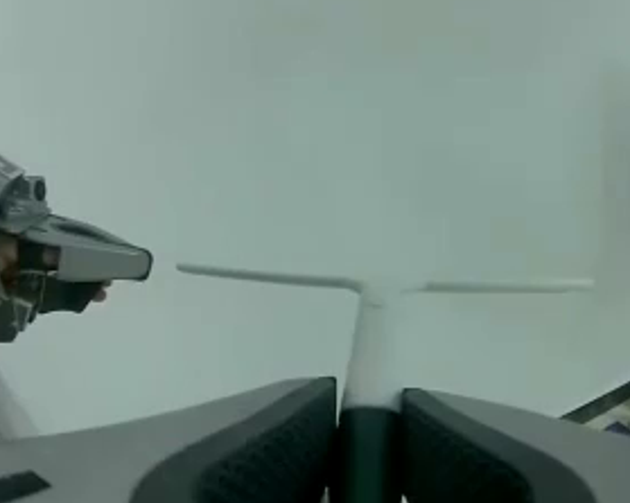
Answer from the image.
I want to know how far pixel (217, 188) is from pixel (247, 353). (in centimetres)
38.2 centimetres.

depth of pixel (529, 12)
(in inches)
25.8 inches.

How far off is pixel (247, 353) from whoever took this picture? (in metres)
0.806 metres.

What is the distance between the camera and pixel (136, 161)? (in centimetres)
67.6 centimetres.

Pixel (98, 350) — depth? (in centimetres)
75.9 centimetres.

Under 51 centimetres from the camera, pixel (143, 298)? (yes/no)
No.

